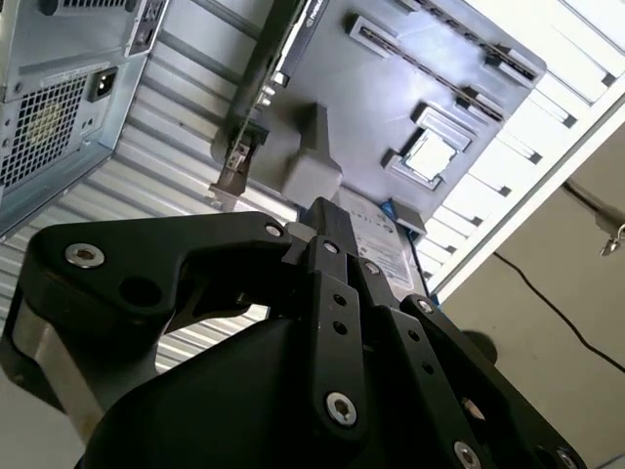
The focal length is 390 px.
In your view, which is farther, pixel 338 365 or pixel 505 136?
pixel 505 136

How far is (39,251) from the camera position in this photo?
65 mm

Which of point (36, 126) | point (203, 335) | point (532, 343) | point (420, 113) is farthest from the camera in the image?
point (532, 343)

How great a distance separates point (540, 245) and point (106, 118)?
1.44 meters

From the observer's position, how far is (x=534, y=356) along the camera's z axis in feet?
5.47

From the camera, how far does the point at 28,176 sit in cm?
25.1

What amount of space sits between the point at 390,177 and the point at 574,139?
0.17m

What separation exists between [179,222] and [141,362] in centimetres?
3.5

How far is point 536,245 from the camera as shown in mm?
1364

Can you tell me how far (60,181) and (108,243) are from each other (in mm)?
252

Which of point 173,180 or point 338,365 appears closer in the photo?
point 338,365

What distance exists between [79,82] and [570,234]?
152.7 centimetres

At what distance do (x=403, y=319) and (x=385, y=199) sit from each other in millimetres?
283

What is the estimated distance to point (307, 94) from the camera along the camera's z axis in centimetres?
32.0

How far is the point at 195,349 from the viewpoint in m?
0.49

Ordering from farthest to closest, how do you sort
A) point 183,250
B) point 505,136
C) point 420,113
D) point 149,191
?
1. point 149,191
2. point 505,136
3. point 420,113
4. point 183,250

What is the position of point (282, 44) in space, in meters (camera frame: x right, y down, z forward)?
(-0.018, -0.116, 0.235)

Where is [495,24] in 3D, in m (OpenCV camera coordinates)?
(0.142, -0.161, 0.296)

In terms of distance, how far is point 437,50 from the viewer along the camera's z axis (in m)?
0.30

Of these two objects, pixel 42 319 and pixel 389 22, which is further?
pixel 389 22

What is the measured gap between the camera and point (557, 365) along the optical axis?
5.605 ft

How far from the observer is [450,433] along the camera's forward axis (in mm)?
66

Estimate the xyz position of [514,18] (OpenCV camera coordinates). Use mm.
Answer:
(157, -167, 296)
